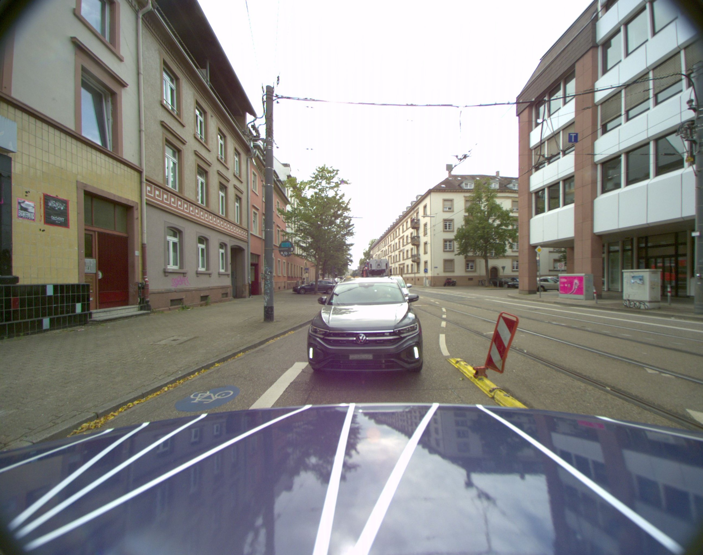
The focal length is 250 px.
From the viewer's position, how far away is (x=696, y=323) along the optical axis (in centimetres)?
850

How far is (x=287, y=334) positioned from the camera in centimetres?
740

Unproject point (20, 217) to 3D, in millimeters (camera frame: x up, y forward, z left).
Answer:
(1379, 5425, 7308)

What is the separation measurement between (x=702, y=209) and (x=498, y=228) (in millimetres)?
25834

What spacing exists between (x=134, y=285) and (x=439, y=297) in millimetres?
17794

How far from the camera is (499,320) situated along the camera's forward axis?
903cm

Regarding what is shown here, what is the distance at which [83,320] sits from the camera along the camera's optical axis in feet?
21.7

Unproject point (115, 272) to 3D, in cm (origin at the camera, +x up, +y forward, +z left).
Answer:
(24, 794, 763)

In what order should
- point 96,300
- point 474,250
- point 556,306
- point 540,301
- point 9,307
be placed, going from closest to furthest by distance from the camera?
point 9,307 < point 96,300 < point 556,306 < point 540,301 < point 474,250

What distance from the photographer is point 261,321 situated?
931 centimetres

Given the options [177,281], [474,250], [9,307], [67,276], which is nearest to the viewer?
[9,307]

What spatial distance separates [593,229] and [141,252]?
22.1m

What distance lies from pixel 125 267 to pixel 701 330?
718 inches

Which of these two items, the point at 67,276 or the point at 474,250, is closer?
the point at 67,276

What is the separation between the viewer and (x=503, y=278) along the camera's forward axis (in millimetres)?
33850

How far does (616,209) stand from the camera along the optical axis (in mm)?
13079

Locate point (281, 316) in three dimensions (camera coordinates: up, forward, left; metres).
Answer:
(-1.53, 10.48, 3.04)

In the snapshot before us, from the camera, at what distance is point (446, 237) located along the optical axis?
127 feet

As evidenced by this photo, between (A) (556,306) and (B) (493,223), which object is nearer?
(A) (556,306)

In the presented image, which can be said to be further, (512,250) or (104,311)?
(512,250)

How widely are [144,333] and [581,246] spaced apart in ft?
70.6

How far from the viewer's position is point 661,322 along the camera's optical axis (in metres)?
8.92

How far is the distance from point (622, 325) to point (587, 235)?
30.3 feet
